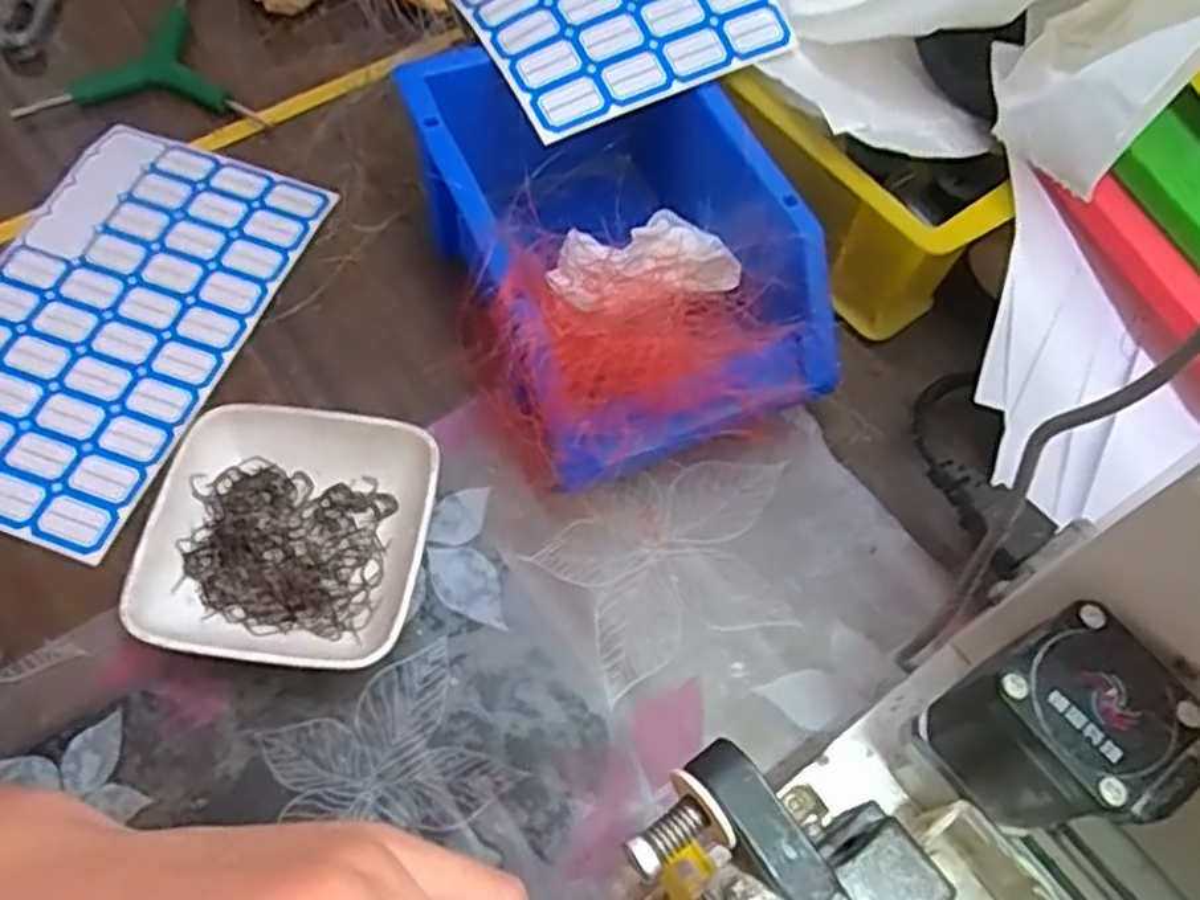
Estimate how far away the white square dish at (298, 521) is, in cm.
33.9
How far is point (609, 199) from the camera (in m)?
0.333
